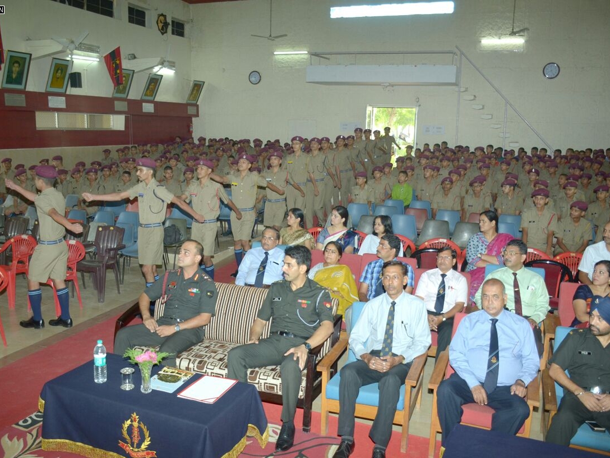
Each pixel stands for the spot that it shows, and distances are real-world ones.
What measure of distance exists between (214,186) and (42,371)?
3.11 meters

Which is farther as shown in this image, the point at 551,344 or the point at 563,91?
the point at 563,91

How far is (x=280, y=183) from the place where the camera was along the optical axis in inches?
331

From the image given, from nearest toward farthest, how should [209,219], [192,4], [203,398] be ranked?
1. [203,398]
2. [209,219]
3. [192,4]

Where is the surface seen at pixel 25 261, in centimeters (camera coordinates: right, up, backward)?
(-349, -41, -644)

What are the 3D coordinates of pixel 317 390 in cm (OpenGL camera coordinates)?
(9, -120, -386)

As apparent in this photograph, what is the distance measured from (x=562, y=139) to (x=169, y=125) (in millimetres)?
13033

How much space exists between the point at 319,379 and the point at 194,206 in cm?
372

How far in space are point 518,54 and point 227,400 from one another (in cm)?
1544

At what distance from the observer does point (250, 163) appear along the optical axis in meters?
7.45

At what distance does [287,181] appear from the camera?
8.88 m

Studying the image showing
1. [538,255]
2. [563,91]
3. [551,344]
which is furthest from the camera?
[563,91]

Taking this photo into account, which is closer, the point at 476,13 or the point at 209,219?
the point at 209,219

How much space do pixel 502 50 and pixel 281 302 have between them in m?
14.3

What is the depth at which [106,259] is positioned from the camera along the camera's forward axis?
6.51 metres

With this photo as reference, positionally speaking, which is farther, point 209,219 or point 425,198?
point 425,198

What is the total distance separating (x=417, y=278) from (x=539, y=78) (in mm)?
12730

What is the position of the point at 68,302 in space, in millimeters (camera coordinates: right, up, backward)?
(-2573, -801, -5602)

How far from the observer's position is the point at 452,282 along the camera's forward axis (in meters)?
4.59

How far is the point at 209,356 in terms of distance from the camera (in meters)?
4.07

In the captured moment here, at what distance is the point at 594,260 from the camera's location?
5195mm

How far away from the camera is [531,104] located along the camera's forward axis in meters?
15.6

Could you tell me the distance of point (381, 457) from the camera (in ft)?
11.0
